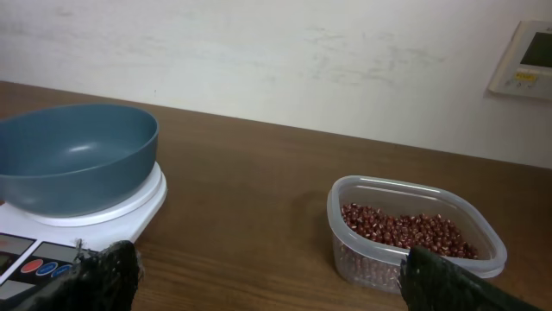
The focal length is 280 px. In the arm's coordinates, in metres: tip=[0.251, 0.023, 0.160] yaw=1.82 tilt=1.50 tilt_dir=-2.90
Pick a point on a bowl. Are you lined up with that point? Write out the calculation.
Bowl: at (79, 148)
Spot straight below the gripper: below the picture
Error right in the picture ≈ -0.242 m
Error up in the picture ≈ 0.250 m
Picture right, in the arm's axes = (cos(yaw), sin(yaw)) = (cos(1.82), sin(1.82)) = (-0.247, 0.969)
Picture up, in the arm's axes = (-sin(yaw), cos(yaw)) = (-0.969, -0.247)
Move = error right × picture right + error up × picture up = -0.242 × (-0.247, 0.969) + 0.250 × (-0.969, -0.247) = (-0.182, -0.296) m
New position = tip + move = (0.251, 0.023) + (-0.182, -0.296) = (0.069, -0.273) m
Distance to move = √((-0.182)² + (-0.296)²) = 0.347 m
Lined up (within 0.02 m)? 0.347 ≥ 0.02, so no
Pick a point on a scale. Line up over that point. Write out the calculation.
Scale: at (39, 238)
Spot straight below the gripper: below the picture
Error right in the picture ≈ -0.215 m
Error up in the picture ≈ 0.129 m
Picture right, in the arm's axes = (cos(yaw), sin(yaw)) = (cos(1.82), sin(1.82)) = (-0.247, 0.969)
Picture up, in the arm's axes = (-sin(yaw), cos(yaw)) = (-0.969, -0.247)
Move = error right × picture right + error up × picture up = -0.215 × (-0.247, 0.969) + 0.129 × (-0.969, -0.247) = (-0.072, -0.240) m
New position = tip + move = (0.251, 0.023) + (-0.072, -0.240) = (0.179, -0.217) m
Distance to move = √((-0.072)² + (-0.240)²) = 0.251 m
Lined up before moving (within 0.02 m)? 0.251 ≥ 0.02, so no
